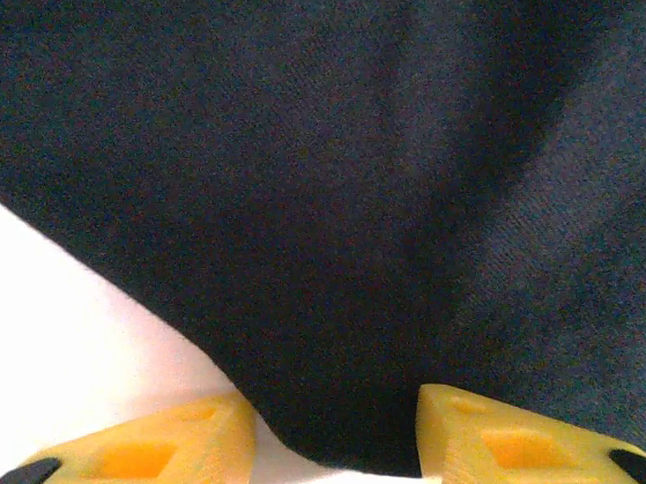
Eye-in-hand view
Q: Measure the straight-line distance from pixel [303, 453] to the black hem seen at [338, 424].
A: 0.9 cm
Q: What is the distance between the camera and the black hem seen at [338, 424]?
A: 9.4 cm
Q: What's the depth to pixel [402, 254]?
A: 9.0 cm
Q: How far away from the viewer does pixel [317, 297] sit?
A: 8.8 cm
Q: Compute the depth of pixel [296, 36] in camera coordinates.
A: 7.8 cm
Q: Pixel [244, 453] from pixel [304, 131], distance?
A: 6.2 cm
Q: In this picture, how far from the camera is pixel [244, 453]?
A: 8.8 cm
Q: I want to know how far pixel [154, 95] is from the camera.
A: 7.8 cm
